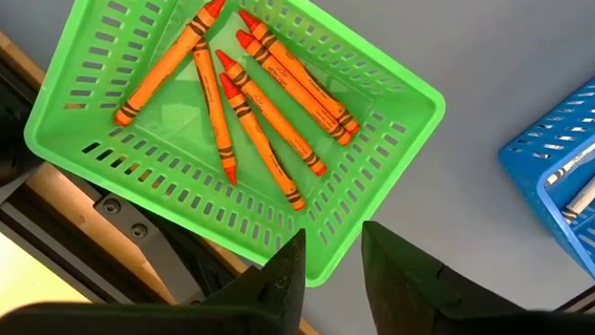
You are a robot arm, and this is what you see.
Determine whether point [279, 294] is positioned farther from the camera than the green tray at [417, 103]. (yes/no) No.
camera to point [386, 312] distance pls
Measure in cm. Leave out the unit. 8.1
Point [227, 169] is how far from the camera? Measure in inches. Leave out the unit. 8.1
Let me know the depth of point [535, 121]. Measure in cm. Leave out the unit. 22.0
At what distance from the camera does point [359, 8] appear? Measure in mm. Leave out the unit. 194
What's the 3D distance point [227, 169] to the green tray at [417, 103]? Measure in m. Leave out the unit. 0.112
